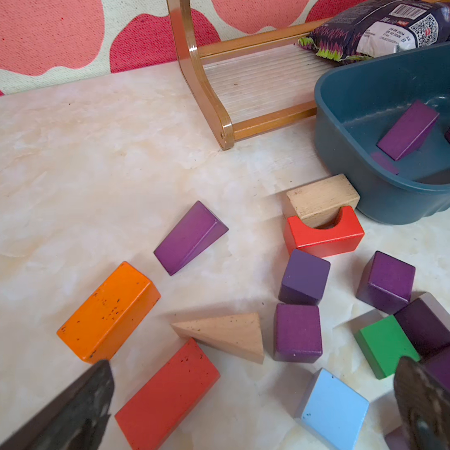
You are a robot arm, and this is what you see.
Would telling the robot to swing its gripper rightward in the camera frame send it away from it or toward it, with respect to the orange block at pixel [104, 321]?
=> away from it
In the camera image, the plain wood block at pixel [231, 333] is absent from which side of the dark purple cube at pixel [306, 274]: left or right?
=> right
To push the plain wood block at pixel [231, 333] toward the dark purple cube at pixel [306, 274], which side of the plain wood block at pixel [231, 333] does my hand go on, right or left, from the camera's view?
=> left
